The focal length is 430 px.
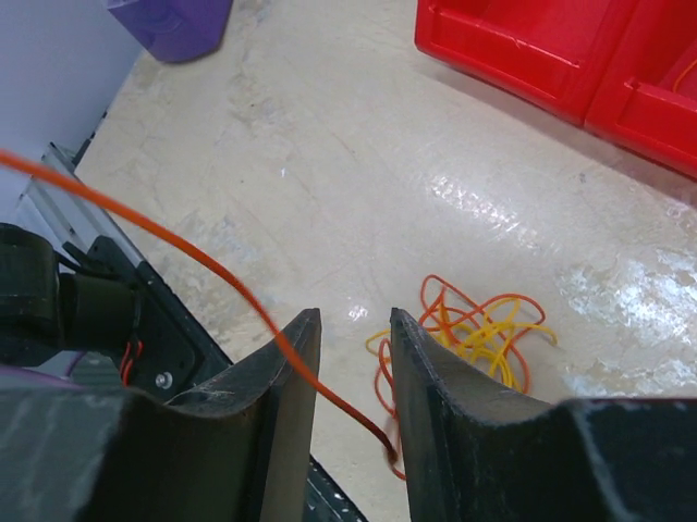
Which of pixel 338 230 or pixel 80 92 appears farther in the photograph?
pixel 80 92

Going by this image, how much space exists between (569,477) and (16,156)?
65.7cm

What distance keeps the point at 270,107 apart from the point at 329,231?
5.35 inches

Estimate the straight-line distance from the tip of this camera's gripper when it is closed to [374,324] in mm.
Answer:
135

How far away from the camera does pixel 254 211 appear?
35.3 cm

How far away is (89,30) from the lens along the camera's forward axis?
0.49 metres

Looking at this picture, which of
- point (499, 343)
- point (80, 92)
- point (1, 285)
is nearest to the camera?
point (499, 343)

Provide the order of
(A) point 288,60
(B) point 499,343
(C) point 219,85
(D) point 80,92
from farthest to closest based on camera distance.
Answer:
(D) point 80,92
(C) point 219,85
(A) point 288,60
(B) point 499,343

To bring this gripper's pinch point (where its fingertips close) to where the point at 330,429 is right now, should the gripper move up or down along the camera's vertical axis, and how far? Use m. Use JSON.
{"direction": "down", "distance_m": 0.089}

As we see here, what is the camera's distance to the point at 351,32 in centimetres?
34.2

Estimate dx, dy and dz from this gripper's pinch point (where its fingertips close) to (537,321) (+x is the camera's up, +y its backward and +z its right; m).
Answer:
(-0.012, -0.087, 0.101)

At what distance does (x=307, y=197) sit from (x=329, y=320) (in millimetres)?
98

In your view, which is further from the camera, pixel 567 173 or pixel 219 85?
pixel 219 85

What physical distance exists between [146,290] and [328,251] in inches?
7.26

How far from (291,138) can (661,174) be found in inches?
10.05

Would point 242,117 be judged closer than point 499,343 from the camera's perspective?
No

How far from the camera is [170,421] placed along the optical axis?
40 mm

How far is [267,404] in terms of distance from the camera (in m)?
0.07

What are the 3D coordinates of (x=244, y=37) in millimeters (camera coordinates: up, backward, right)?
(220, -405, -108)

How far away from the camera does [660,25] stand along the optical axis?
0.18 m

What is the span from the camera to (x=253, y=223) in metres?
0.35

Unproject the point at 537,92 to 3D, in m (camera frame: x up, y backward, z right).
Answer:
(0.094, -0.229, 0.097)

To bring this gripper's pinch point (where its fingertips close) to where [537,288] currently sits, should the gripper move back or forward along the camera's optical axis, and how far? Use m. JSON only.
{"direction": "forward", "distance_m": 0.090}

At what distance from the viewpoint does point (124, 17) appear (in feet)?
1.31

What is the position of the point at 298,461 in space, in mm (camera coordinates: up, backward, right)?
(-45, -99, -14)

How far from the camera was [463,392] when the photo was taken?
7.7 centimetres

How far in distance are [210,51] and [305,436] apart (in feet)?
1.41
